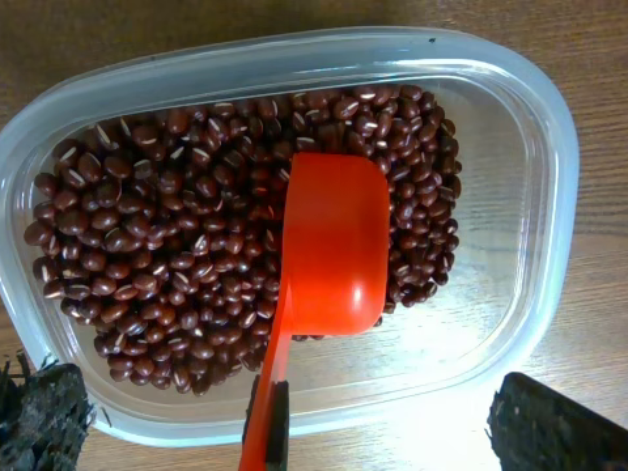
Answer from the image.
[request] How big is the sideways gap from the hand to the scoop located at x=335, y=229, and which way, in inches?
[reply] right by 0.4 inches
[request] you're the gripper. is the container located at x=437, y=357 less than 5 inches from your fingertips?
A: Yes
B: No
[reply] B
[request] What distance along the pointing axis separates the jaws from the scoop located at x=335, y=229?
A: 0.8 inches
B: 2.1 inches
C: 1.3 inches
[reply] C
